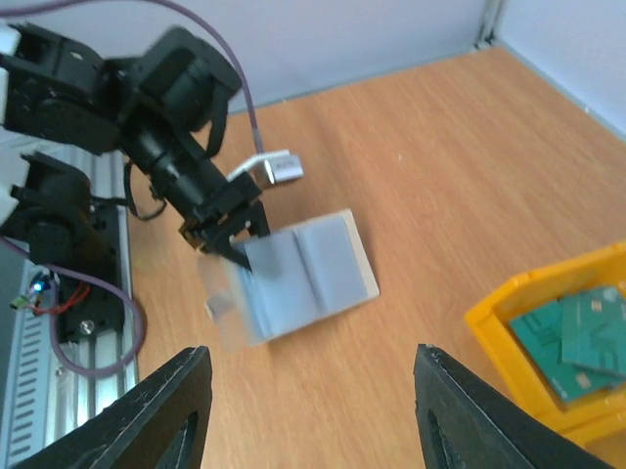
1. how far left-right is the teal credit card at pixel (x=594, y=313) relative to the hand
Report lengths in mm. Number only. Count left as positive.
-281
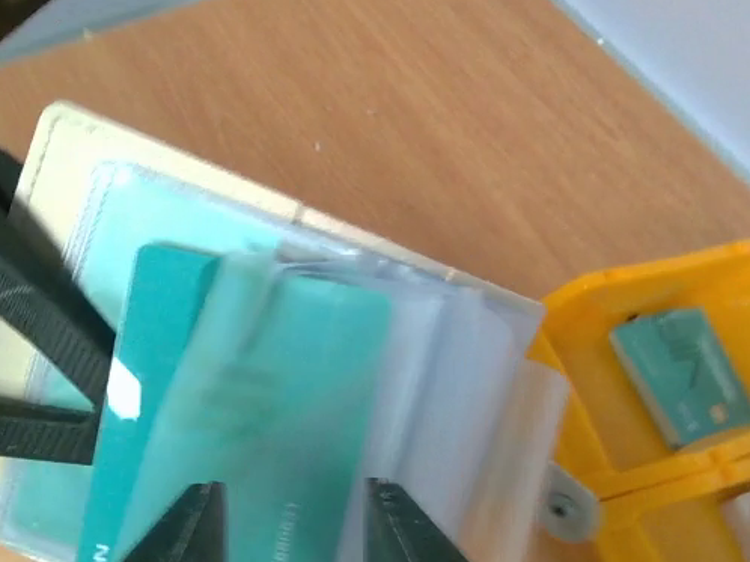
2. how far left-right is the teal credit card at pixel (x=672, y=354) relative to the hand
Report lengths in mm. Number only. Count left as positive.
-259
